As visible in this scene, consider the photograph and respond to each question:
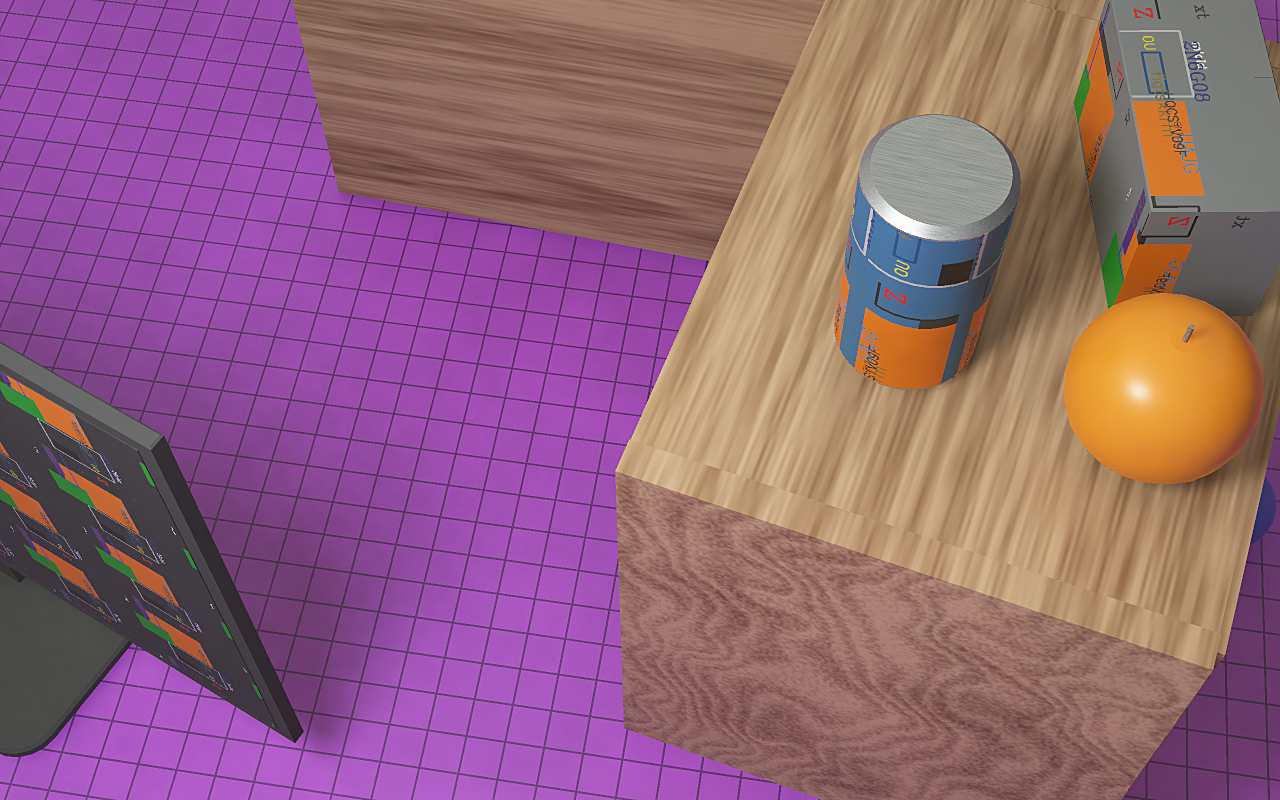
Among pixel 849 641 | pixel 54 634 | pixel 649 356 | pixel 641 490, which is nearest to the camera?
pixel 641 490

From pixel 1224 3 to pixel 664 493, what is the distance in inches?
13.70

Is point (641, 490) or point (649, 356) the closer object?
point (641, 490)

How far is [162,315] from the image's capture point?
120.9cm

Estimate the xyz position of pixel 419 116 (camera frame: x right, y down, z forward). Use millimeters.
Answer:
(-147, -189, 1165)

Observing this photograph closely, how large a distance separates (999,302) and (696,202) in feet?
1.255

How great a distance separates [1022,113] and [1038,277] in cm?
10.2

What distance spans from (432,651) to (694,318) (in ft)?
1.167

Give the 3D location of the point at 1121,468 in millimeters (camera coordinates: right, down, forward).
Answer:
(205, 29, 744)

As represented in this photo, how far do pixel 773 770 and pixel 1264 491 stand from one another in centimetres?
35.0

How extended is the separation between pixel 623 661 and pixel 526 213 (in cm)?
39.0

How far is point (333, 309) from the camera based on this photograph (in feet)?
3.972

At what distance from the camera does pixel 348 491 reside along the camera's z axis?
1.136m

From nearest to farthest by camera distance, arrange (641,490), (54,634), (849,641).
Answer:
(641,490) < (849,641) < (54,634)

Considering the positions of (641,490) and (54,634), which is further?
(54,634)

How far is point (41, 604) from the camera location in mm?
1084

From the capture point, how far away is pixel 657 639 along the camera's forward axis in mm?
919

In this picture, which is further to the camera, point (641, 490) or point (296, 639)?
point (296, 639)

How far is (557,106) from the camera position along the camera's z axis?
3.684 feet

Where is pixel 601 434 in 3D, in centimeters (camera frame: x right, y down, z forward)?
(-2.6, 2.3, 115.8)

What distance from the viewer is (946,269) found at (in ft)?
2.347

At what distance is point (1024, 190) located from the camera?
33.87 inches

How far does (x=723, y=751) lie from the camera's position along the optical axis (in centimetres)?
102.1
